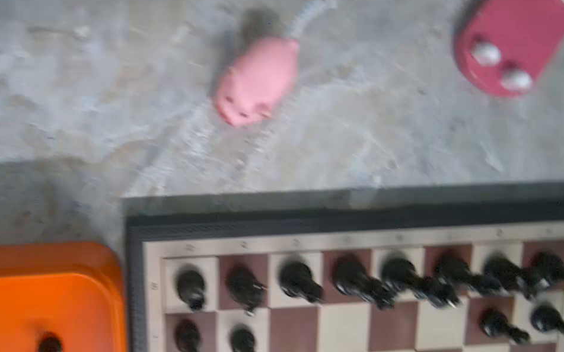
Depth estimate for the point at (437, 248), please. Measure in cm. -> ~27.2cm
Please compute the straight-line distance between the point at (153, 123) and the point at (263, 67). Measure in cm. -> ~6.6cm
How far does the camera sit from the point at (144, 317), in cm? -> ~21.3cm
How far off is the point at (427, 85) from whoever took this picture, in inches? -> ~11.0in
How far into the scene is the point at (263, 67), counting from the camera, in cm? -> ~21.8cm
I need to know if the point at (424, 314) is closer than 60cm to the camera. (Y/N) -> Y
